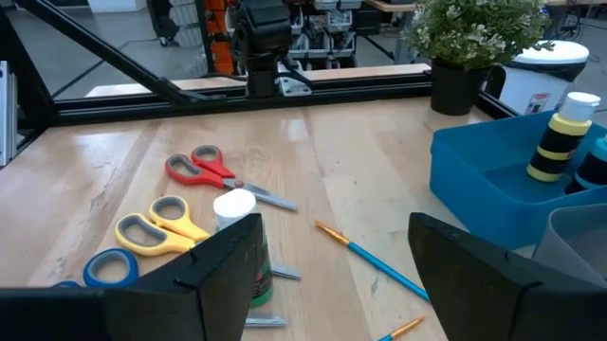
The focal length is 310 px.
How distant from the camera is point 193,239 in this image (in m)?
0.291

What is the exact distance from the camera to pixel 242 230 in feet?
0.292

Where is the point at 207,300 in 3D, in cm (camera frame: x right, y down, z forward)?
(-2.0, 2.6, 6.2)

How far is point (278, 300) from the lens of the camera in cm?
24.8

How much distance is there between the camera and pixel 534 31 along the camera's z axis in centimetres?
38.3

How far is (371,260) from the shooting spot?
0.892 feet

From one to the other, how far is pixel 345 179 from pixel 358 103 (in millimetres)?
224

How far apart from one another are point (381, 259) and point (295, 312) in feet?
0.300

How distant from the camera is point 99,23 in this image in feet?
14.232

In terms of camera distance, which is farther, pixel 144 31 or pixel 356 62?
pixel 144 31

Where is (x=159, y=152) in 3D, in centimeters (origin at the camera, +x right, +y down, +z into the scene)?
(-20.6, -3.0, 43.3)

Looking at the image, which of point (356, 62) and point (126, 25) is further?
point (126, 25)

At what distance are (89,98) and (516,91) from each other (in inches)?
74.62

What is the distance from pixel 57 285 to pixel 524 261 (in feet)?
1.045

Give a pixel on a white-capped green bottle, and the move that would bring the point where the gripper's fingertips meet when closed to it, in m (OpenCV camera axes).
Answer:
[233, 205], offset (-0.056, 0.002, 0.085)

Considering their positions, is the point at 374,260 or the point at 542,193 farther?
the point at 542,193

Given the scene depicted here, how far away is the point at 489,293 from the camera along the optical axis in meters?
0.066

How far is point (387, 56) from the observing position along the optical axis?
3.196 metres
